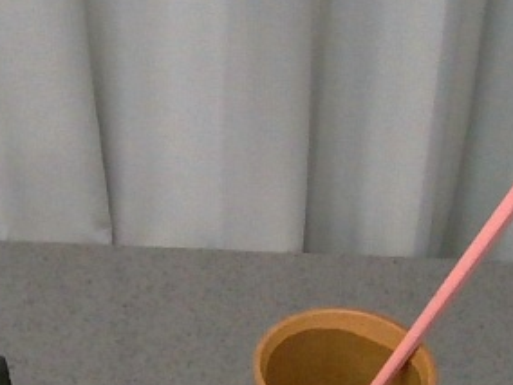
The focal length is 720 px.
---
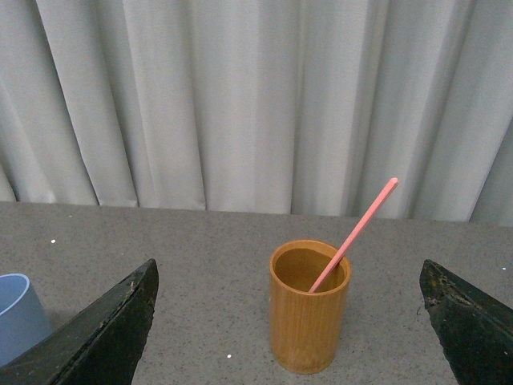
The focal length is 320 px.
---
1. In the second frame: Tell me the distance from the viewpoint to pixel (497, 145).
0.548 m
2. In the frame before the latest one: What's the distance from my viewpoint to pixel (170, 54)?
0.572 m
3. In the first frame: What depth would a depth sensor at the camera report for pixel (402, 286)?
0.600 m
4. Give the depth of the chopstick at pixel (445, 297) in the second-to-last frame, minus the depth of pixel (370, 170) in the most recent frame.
-0.318 m
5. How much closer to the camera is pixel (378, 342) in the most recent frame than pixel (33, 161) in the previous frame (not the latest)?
0.207 m
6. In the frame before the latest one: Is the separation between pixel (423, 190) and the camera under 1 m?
Yes
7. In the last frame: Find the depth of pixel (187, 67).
0.518 m
